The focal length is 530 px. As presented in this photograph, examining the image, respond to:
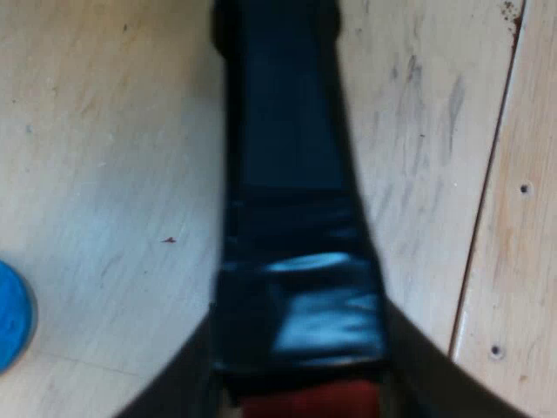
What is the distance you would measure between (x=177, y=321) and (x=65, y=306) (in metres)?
0.046

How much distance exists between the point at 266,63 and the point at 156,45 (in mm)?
168

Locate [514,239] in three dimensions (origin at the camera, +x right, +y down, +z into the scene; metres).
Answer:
(0.096, 0.007, 0.223)

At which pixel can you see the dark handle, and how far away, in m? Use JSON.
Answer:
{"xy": [291, 175], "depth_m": 0.087}

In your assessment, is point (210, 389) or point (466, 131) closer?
point (210, 389)

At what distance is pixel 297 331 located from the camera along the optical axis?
77mm

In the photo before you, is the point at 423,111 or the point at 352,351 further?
the point at 423,111

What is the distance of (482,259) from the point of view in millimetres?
221

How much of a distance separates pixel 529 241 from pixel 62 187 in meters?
0.199

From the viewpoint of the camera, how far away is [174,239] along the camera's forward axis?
222 mm

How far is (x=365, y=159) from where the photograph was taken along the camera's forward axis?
232mm

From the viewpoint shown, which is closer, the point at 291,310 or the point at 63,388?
the point at 291,310

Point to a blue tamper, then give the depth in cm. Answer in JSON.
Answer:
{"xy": [10, 316], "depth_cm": 20.0}

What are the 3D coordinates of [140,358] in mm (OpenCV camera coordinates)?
(-57, 54, 210)

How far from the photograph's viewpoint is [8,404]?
20.5 centimetres

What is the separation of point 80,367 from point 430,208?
15.7 centimetres

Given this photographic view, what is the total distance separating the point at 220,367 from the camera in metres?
0.076

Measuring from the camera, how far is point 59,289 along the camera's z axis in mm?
216

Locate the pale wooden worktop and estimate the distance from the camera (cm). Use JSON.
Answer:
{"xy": [104, 131], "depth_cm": 23.3}

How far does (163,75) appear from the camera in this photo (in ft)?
0.789
